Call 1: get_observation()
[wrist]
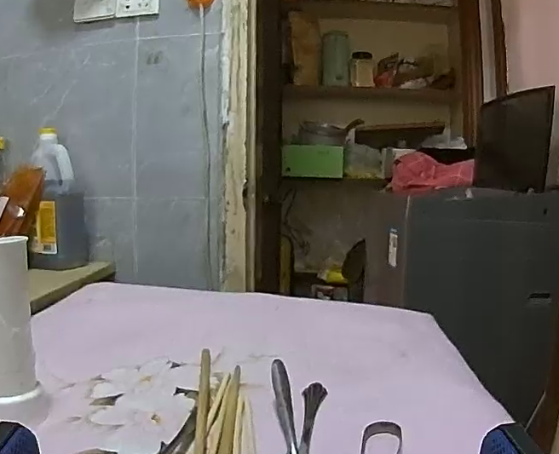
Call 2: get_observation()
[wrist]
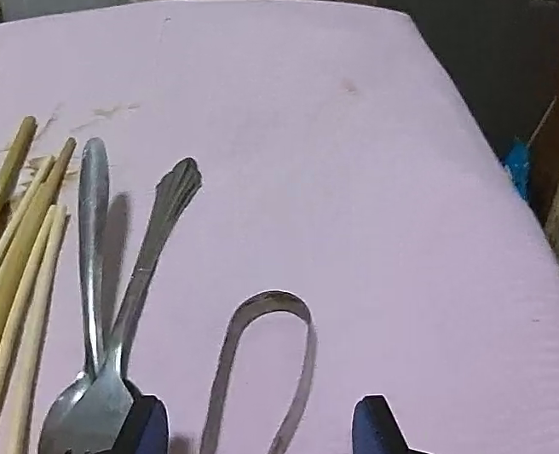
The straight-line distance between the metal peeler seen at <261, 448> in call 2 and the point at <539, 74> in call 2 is 1218 mm.
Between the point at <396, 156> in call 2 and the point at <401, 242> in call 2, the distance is 59 mm.
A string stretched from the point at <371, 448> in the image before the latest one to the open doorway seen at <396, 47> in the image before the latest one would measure 2133 mm.
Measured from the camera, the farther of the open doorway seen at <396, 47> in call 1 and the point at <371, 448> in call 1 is the open doorway seen at <396, 47> in call 1.
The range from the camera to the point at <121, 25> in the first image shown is 905 mm.
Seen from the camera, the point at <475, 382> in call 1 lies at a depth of 415 mm.
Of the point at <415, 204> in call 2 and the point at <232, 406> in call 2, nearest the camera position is the point at <232, 406> in call 2.
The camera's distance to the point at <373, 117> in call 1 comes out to 2169 mm.
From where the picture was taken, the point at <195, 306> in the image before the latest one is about 624 mm away.
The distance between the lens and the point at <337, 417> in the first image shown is 354 mm.
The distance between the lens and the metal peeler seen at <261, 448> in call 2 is 131 mm.
